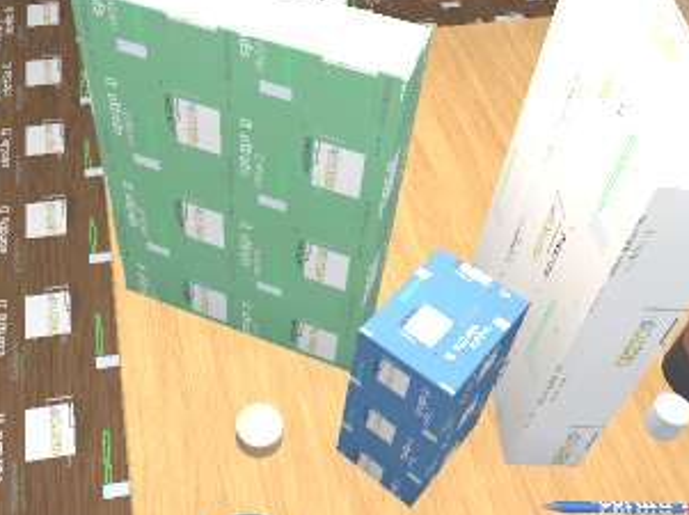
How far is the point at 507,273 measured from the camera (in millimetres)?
607

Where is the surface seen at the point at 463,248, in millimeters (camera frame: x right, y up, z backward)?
(103, 8, -731)

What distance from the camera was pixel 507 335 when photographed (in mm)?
494

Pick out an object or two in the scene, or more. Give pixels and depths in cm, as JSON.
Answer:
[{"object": "cylinder", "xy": [259, 431], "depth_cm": 57.7}]

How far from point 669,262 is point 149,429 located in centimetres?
36.9

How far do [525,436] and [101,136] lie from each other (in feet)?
1.15

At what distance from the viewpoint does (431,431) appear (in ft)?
1.61

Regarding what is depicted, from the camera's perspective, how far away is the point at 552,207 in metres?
0.52

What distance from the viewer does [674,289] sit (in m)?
0.44

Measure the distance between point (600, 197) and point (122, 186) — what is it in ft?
1.04

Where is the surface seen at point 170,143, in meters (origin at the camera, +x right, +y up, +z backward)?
(-0.113, 0.074, -0.515)

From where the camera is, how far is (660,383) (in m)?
0.66

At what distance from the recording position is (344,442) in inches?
22.81

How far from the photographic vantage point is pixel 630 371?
50.6 centimetres
